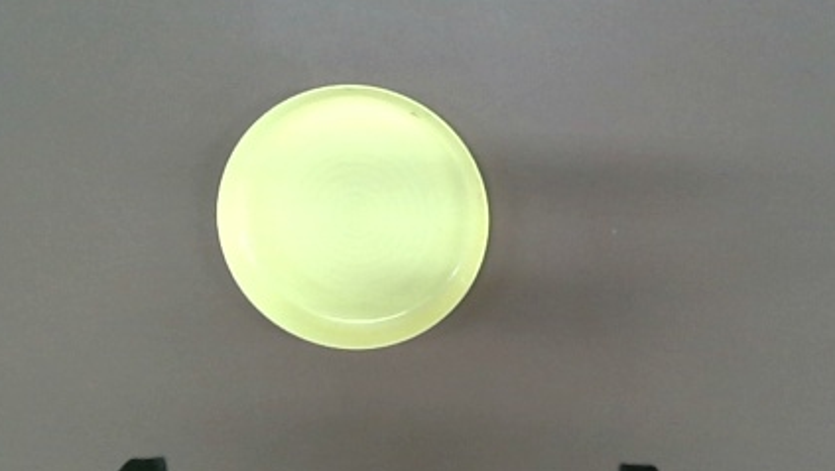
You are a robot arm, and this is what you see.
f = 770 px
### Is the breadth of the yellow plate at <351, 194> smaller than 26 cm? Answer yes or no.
yes

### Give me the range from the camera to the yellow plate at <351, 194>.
53.3 cm

